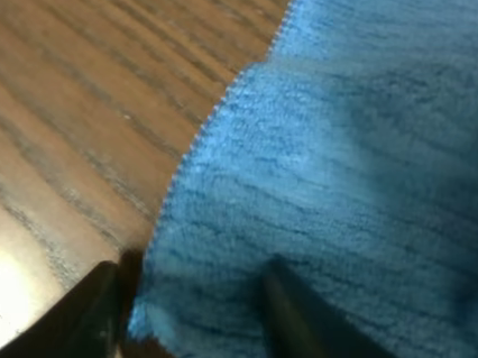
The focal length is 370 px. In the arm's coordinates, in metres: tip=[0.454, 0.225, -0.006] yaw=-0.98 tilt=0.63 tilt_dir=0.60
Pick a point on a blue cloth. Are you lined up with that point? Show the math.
Blue cloth: pixel (365, 166)
Where the gripper would land if lowered vertically: (185, 284)
Error right in the image: about 0.051 m
Error up in the image: about 0.033 m
Image right, in the arm's axes = (cos(yaw), sin(yaw)) = (cos(-0.98), sin(-0.98)) = (0.557, -0.830)
Image up, in the arm's axes = (-sin(yaw), cos(yaw)) = (0.830, 0.557)
Move = error right * image right + error up * image up = 0.051 * (0.557, -0.830) + 0.033 * (0.830, 0.557) = (0.056, -0.024) m
Goal = tip + move = (0.454, 0.225) + (0.056, -0.024) = (0.510, 0.201) m
Length of the move = sqrt(0.056^2 + (-0.024)^2) = 0.061 m
Lined up (within 0.02 m)? 0.061 >= 0.02, so no
